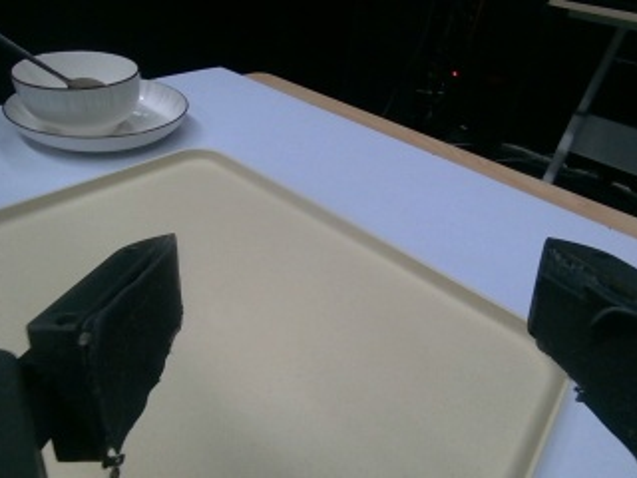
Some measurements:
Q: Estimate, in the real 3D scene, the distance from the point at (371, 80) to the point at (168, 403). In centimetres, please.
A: about 173.2 cm
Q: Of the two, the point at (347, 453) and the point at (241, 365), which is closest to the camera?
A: the point at (347, 453)
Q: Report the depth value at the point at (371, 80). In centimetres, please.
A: about 176.7 cm
